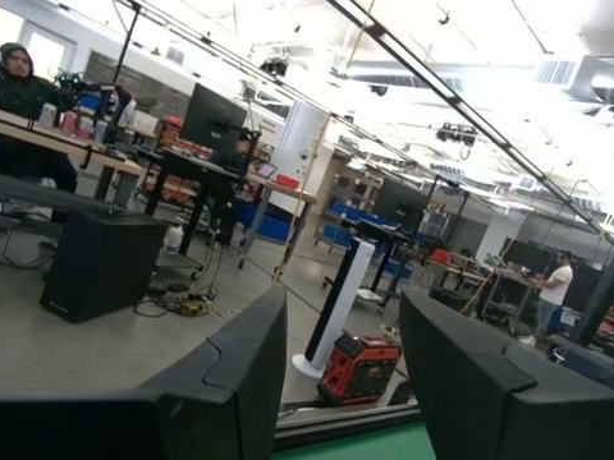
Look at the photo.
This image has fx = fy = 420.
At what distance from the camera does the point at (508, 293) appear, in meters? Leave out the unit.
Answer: 4.31
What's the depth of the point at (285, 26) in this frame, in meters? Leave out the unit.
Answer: 4.35
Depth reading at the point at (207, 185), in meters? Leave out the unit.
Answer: 3.06
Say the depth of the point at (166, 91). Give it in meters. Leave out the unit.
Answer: 4.42
